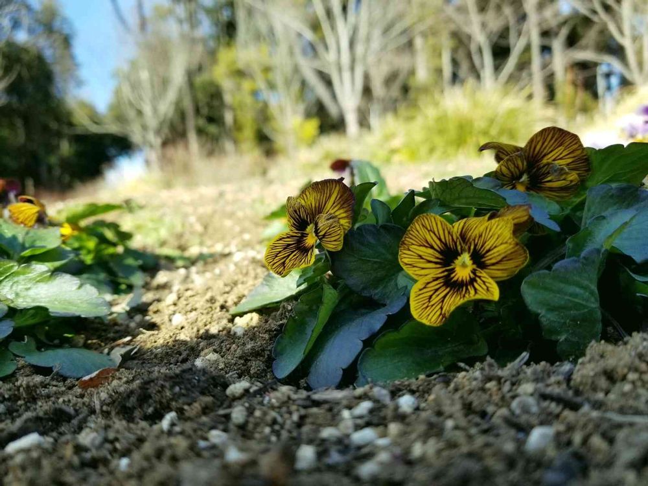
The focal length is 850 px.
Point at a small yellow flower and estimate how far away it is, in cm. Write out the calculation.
Position in the image: (457, 262)
Edge pixels: (411, 290), (515, 238)
Apparent span = sqrt((515 - 411)^2 + (290 - 238)^2) = 116 px
Actual span ≈ 3.8 cm
Depth = focal length * actual span / apparent span = 850 * 3.8 / 116 = 27.8 cm
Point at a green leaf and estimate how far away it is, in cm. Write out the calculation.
Position in the image: (420, 348)
Edge pixels: (358, 369), (479, 330)
Apparent span = sqrt((479 - 358)^2 + (369 - 330)^2) = 127 px
Actual span ≈ 4.4 cm
Depth = focal length * actual span / apparent span = 850 * 4.4 / 127 = 29.4 cm
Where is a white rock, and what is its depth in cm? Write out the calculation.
Position in the image: (24, 443)
Edge pixels: (4, 450), (42, 437)
Apparent span = sqrt((42 - 4)^2 + (450 - 437)^2) = 40 px
Actual span ≈ 1.2 cm
Depth = focal length * actual span / apparent span = 850 * 1.2 / 40 = 25.5 cm
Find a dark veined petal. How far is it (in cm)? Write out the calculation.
Position in the image: (448, 295)
Edge pixels: (409, 306), (494, 282)
Apparent span = sqrt((494 - 409)^2 + (306 - 282)^2) = 88 px
Actual span ≈ 2.9 cm
Depth = focal length * actual span / apparent span = 850 * 2.9 / 88 = 28.0 cm
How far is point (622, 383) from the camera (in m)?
0.245
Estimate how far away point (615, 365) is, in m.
0.250
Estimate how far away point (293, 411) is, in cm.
26.1
